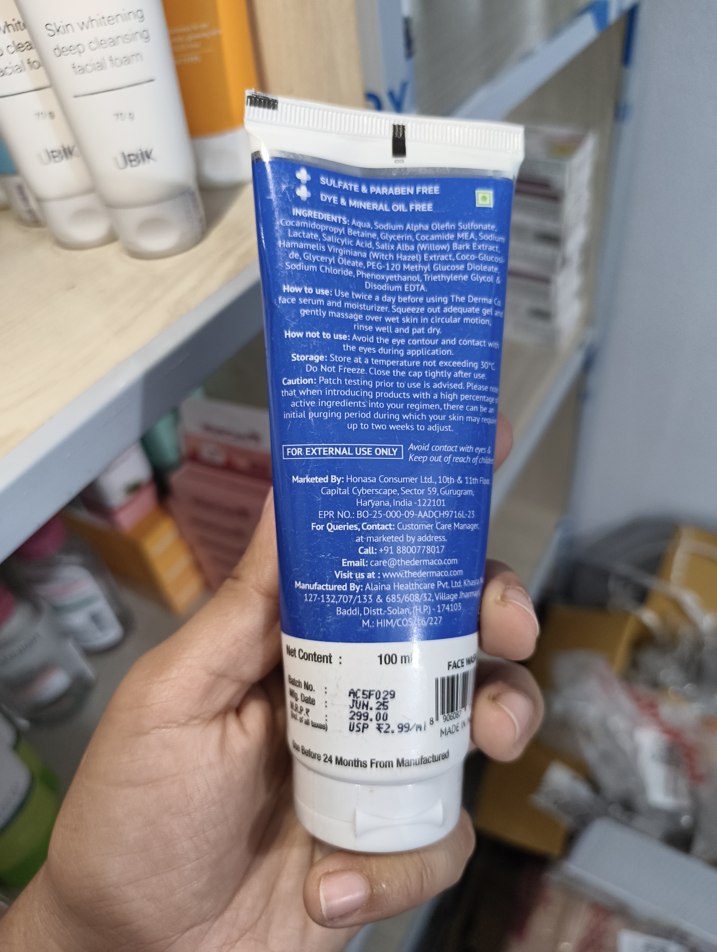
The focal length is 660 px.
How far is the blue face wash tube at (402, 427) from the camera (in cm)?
14.8
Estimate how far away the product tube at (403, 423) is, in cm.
14.8
